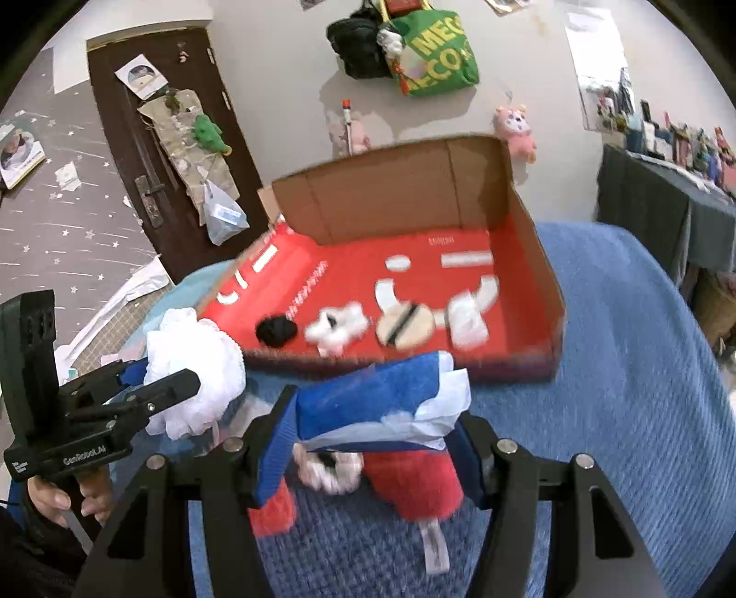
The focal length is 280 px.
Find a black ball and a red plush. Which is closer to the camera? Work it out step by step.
Black ball: at (275, 331), depth ≈ 27.2 cm
Red plush: at (414, 483), depth ≈ 13.3 cm
Comparison: 13.3 < 27.2
Closer to the camera: red plush
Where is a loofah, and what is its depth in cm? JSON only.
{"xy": [211, 359], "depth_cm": 16.9}
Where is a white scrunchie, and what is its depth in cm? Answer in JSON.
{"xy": [329, 472], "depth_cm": 15.4}
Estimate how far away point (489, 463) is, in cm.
6.6
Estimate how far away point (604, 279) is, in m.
0.225
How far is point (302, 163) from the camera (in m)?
1.316
